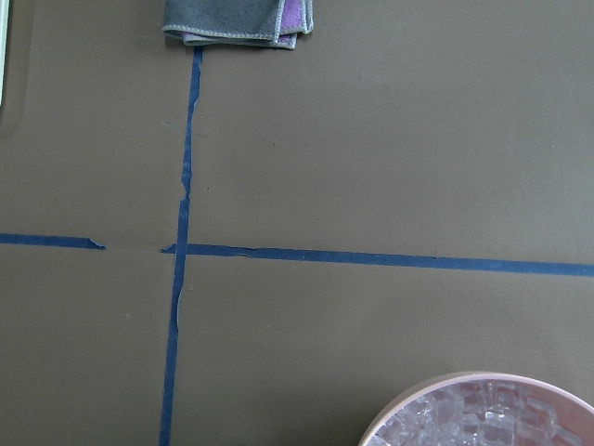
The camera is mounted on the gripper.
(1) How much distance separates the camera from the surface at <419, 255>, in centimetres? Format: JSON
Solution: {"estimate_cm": 38.0}
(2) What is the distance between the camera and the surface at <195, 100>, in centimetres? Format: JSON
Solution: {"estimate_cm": 41.3}
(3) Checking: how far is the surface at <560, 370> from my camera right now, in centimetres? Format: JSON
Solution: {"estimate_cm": 36.0}
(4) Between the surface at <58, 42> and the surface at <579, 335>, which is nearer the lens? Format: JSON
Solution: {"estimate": "surface at <579, 335>"}
